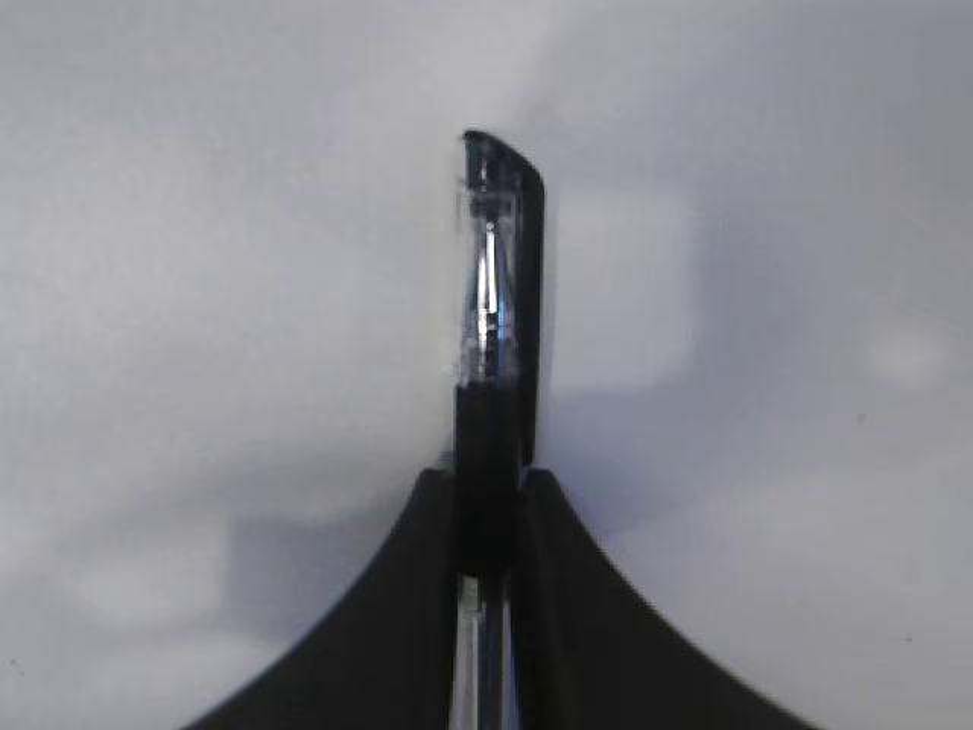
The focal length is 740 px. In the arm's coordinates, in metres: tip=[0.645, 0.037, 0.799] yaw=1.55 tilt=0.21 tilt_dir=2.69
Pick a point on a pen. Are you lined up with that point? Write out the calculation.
Pen: at (494, 382)
Going straight down, the gripper lands at: (482, 493)
Error right in the picture ≈ 0.002 m
Error up in the picture ≈ 0.021 m
Picture right, in the arm's axes = (cos(yaw), sin(yaw)) = (cos(1.55), sin(1.55)) = (0.021, 1.000)
Picture up, in the arm's axes = (-sin(yaw), cos(yaw)) = (-1.000, 0.021)
Move = error right × picture right + error up × picture up = 0.002 × (0.021, 1.000) + 0.021 × (-1.000, 0.021) = (-0.021, 0.002) m
Target = tip + move = (0.645, 0.037) + (-0.021, 0.002) = (0.624, 0.039) m
Distance to move = √((-0.021)² + 0.002²) = 0.021 m
Lined up (within 0.02 m)? 0.021 ≥ 0.02, so no
